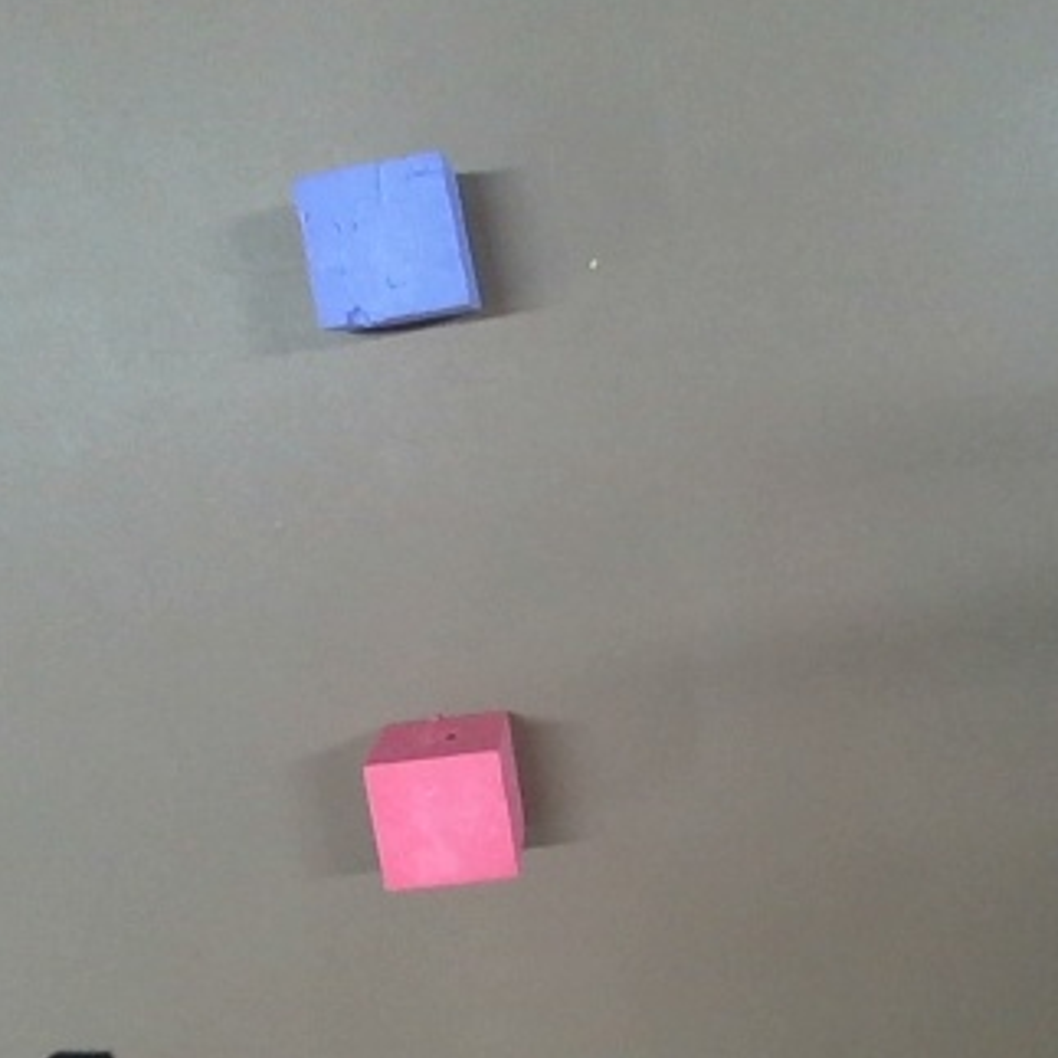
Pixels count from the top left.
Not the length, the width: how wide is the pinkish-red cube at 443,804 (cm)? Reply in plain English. The pinkish-red cube at 443,804 has a width of 6.7 centimeters.
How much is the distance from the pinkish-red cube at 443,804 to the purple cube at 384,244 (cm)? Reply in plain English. In the real scene, the pinkish-red cube at 443,804 and the purple cube at 384,244 are separated by 23.4 centimeters, point to point.
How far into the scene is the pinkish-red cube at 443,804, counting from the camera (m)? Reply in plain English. From the lens, the pinkish-red cube at 443,804 is about 0.553 meters away.
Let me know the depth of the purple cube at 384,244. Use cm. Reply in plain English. Along the camera's viewing axis, the purple cube at 384,244 is 49.8 centimeters out.
